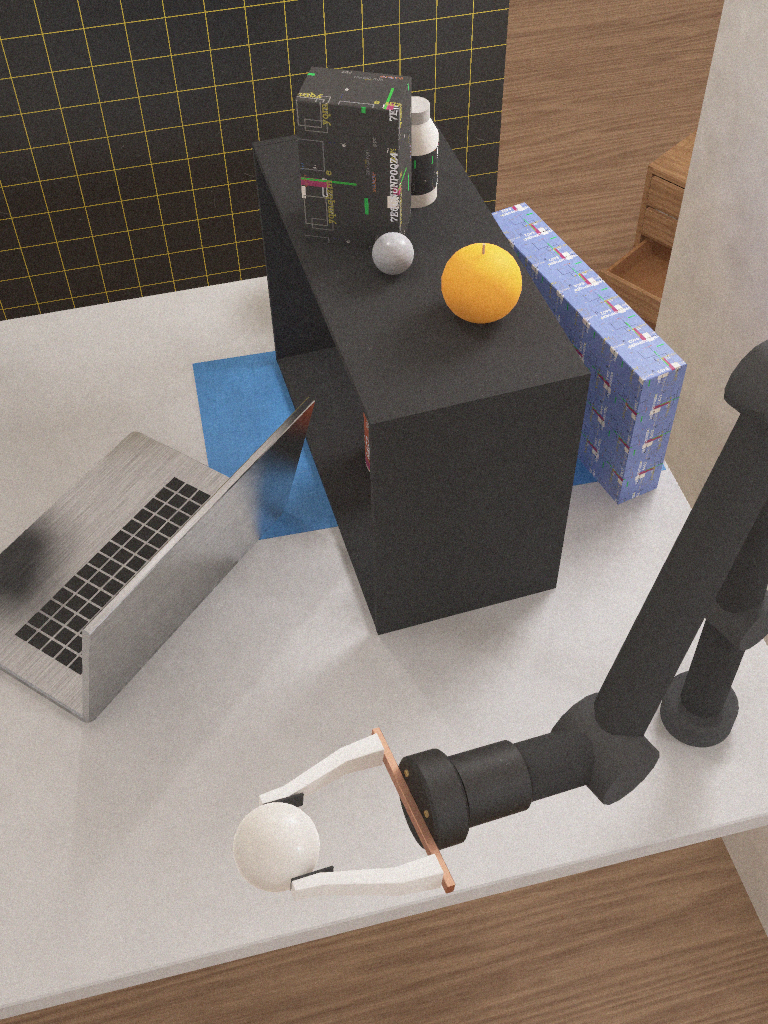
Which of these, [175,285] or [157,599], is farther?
[175,285]

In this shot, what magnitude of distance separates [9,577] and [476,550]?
1.690ft

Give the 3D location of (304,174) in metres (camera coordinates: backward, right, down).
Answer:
(-1.114, -0.075, -0.319)

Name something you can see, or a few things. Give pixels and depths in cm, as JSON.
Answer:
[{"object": "laptop", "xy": [116, 545], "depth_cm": 131.9}, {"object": "box", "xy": [354, 155], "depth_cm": 108.7}]

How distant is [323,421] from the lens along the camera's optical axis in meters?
1.445

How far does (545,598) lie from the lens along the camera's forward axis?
1.281m

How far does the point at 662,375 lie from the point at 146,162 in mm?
878

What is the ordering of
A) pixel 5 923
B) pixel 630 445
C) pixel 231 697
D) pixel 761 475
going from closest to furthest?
pixel 761 475, pixel 5 923, pixel 231 697, pixel 630 445

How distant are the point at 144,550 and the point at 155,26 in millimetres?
732

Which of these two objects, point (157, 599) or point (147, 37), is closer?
point (157, 599)

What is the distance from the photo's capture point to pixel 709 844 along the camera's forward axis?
2.078 meters

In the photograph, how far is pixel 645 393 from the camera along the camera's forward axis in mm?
1230

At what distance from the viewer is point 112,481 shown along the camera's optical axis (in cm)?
138.2

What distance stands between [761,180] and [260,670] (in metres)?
0.894

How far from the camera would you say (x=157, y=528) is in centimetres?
133.4

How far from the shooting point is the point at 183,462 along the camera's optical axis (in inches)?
55.13

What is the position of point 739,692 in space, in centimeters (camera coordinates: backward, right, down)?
(-120.2, 36.2, 18.4)

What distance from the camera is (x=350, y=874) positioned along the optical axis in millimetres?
757
